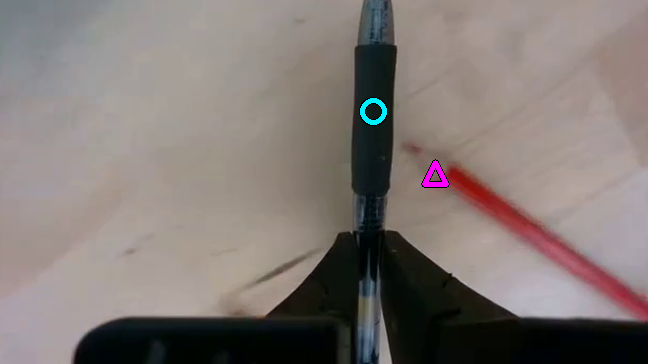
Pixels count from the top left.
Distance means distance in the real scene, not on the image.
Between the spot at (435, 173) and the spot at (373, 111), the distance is 44 millimetres.
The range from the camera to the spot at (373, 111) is 84 millimetres.
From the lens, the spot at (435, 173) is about 116 millimetres away.
